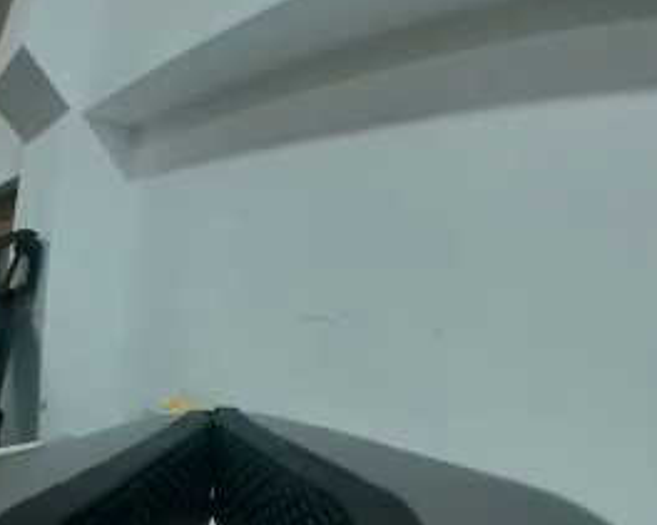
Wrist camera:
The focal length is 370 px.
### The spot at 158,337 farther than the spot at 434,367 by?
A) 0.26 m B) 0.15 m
A

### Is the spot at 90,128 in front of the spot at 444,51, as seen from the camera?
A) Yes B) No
B

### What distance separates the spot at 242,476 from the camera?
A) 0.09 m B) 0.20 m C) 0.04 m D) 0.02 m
A

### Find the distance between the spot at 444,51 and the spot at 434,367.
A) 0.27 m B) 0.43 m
B

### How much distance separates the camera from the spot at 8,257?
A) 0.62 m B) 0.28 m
A

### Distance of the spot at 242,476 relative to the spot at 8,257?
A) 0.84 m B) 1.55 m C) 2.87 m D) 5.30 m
A

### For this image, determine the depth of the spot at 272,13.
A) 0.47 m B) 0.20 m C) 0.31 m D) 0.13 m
A

